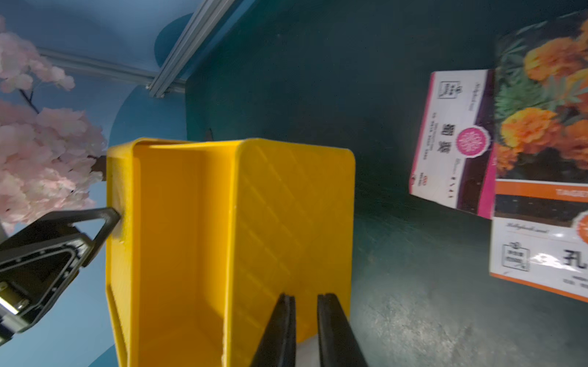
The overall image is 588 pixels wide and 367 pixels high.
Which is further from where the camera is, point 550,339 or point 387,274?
point 387,274

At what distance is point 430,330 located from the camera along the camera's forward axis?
0.782 feet

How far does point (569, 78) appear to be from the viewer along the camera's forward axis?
15.9 cm

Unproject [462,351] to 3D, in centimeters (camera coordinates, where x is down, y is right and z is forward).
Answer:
(13.7, 14.8, 21.8)

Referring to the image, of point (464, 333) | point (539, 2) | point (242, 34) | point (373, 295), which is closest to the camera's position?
point (539, 2)

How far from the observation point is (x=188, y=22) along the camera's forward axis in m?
0.503

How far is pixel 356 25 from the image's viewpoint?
0.291 meters

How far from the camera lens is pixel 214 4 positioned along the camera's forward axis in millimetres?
422

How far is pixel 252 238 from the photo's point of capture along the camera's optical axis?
95 millimetres

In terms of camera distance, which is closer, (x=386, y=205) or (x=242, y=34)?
(x=386, y=205)

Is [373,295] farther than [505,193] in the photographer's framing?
Yes

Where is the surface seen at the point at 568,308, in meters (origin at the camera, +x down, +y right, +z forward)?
(0.080, 0.190, 0.169)

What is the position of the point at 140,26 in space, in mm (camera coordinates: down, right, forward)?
(-337, -351, 557)

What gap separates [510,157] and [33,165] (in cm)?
59.1

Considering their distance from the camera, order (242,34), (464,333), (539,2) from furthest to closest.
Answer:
(242,34)
(464,333)
(539,2)

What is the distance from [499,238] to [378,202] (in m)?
0.110

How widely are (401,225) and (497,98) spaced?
13.2cm

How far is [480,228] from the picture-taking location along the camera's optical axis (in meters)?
0.205

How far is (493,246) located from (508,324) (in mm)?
59

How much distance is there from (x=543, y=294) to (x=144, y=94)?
3.124 ft

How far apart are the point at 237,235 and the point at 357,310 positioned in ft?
0.864

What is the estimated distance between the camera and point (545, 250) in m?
0.170

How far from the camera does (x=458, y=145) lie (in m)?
0.213
